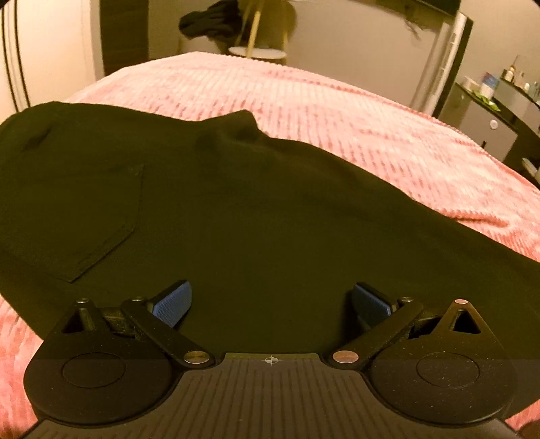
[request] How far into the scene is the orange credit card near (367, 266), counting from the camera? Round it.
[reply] There isn't an orange credit card in this view.
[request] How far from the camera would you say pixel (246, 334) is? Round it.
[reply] Approximately 5 inches.
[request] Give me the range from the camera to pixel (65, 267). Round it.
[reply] Roughly 5 inches from the viewpoint.
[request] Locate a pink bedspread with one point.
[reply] (337, 108)
